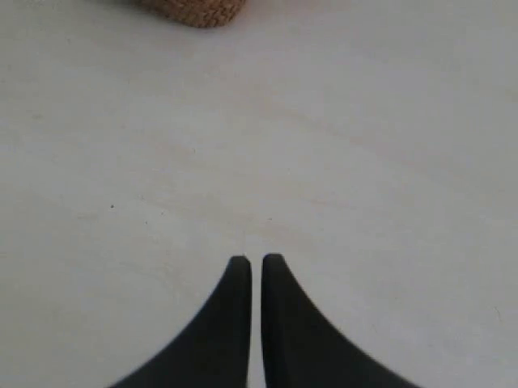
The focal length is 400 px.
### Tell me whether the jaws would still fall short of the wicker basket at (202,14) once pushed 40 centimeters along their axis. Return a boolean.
False

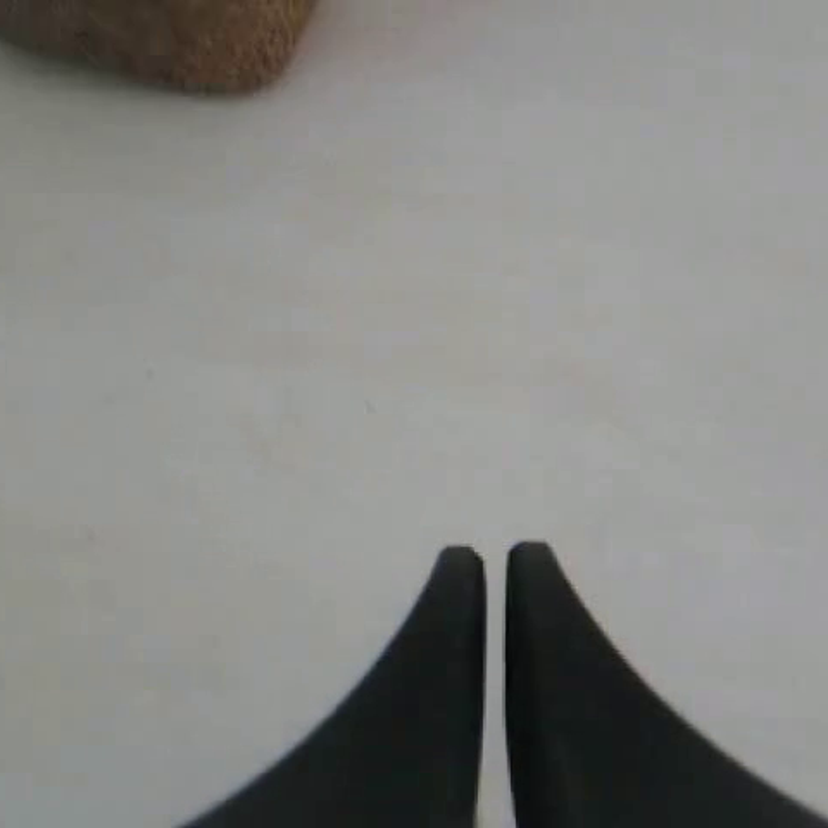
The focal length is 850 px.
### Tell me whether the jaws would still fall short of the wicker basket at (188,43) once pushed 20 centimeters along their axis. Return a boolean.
True

